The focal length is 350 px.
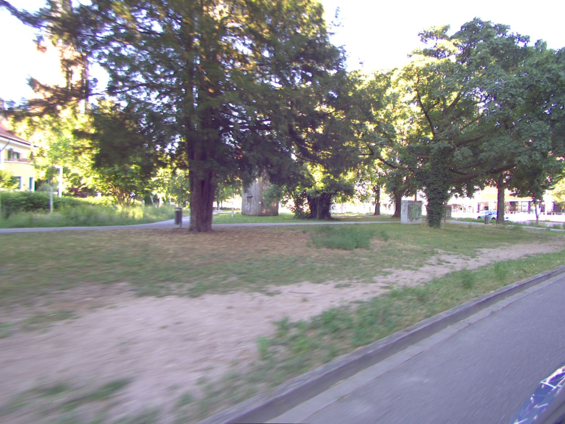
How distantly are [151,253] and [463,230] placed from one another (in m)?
16.4

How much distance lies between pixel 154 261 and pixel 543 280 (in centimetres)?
814

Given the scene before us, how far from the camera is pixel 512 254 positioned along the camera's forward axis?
36.5 feet

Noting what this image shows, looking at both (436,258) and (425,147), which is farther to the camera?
(425,147)

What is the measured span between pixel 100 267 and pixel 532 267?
31.3 ft

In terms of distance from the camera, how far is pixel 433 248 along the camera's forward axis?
11.0m

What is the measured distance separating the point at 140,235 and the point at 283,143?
17.9 feet

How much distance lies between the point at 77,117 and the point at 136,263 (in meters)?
5.81

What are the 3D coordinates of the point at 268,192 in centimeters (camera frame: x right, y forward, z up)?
(-119, 2926, 160)

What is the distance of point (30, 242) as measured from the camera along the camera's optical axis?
362 inches

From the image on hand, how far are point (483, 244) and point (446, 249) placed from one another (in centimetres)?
304

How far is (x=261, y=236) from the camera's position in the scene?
38.3 feet

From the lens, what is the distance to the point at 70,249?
7.89 m

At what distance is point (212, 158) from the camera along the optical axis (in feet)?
36.1

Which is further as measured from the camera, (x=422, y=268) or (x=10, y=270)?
(x=422, y=268)

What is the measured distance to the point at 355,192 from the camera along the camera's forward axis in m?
31.4

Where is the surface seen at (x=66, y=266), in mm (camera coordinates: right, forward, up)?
(-3974, 6310, -971)

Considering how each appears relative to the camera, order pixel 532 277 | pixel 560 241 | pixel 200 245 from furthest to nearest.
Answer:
pixel 560 241 → pixel 200 245 → pixel 532 277

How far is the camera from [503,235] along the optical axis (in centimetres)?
1800

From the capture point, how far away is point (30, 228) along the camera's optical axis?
13882 millimetres

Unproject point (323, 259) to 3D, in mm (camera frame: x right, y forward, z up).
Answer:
(981, 8576, -1118)

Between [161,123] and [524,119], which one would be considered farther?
[524,119]

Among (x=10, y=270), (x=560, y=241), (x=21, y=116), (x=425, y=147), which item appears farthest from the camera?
(x=425, y=147)
